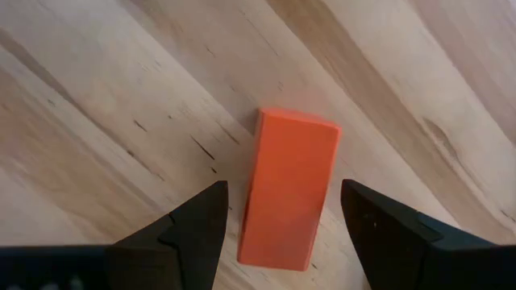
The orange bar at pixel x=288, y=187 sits 1.6 cm from the gripper's fingertips.
